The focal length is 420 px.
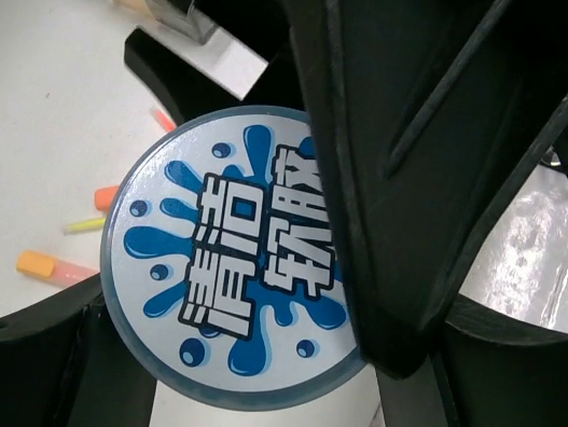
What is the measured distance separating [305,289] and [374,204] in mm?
22

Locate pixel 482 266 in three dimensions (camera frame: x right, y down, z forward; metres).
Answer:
(0.178, 0.048, 0.378)

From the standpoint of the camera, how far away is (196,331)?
80 mm

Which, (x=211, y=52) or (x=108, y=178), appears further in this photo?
(x=211, y=52)

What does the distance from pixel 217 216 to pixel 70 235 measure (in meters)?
0.402

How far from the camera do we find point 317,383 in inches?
3.07

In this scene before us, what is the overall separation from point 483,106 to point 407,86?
1.7cm

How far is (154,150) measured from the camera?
0.302 feet

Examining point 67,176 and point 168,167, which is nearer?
point 168,167

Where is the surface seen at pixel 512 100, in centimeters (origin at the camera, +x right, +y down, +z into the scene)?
(4.7, -2.3, 8.5)

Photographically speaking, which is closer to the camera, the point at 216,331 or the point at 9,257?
the point at 216,331

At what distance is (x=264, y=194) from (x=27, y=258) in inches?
16.30

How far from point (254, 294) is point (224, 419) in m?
0.331

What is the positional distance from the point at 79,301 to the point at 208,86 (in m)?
0.112

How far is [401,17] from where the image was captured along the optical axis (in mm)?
81

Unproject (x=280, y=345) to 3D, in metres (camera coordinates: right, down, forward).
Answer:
(-0.001, 0.025, 0.079)

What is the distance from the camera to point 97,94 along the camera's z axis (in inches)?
18.86

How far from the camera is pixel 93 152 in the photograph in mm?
457

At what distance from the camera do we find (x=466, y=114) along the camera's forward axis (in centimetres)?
8.2

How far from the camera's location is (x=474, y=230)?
0.079 metres

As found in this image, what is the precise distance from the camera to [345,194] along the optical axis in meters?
0.074
